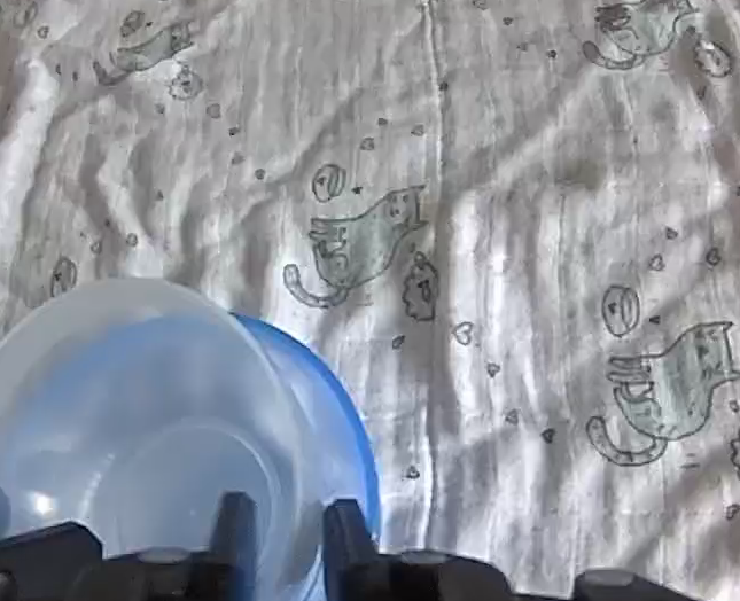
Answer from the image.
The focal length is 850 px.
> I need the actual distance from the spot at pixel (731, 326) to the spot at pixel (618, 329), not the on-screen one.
3.2 centimetres.
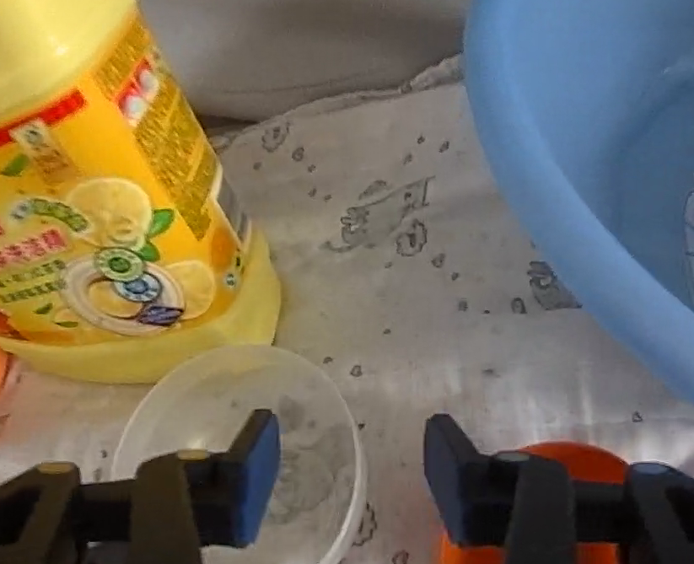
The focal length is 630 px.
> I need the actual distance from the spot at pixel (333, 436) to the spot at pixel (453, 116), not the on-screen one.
14.9 centimetres.
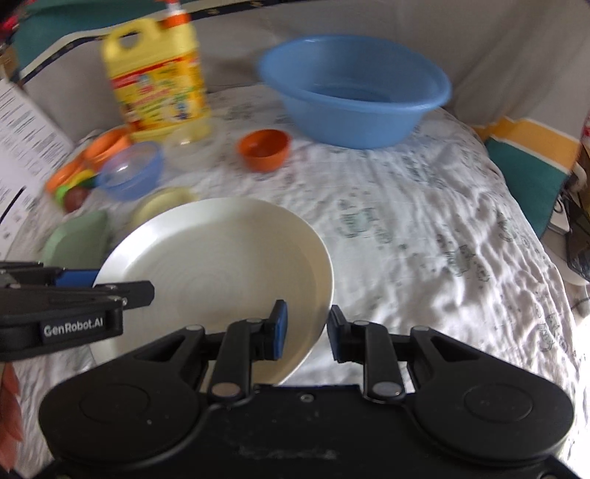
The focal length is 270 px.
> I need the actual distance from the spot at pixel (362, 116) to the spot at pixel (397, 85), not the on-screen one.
20.1 centimetres.
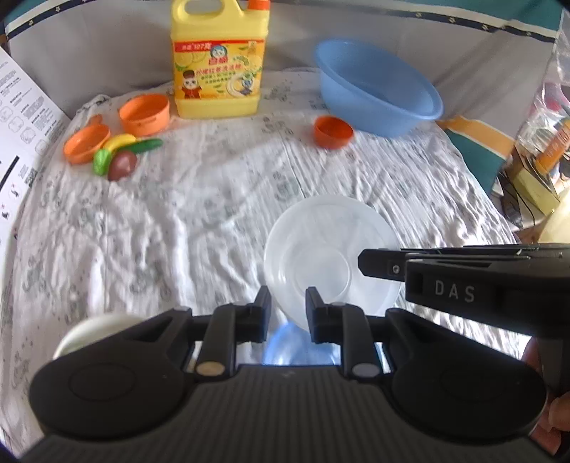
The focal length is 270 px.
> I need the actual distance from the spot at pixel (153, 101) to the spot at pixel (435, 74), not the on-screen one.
65.4 centimetres.
